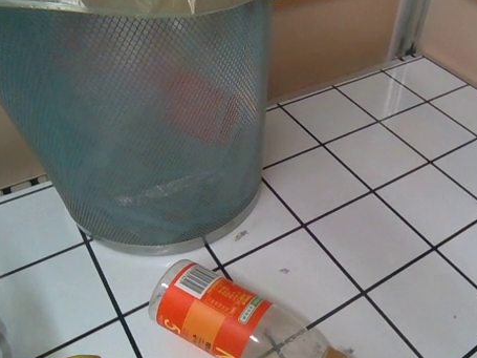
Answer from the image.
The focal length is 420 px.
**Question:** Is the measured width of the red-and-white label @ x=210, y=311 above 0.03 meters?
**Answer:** yes

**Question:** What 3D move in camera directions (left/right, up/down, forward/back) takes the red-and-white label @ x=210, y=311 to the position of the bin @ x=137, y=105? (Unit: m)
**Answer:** 0.041 to the left, 0.145 up, 0.036 back

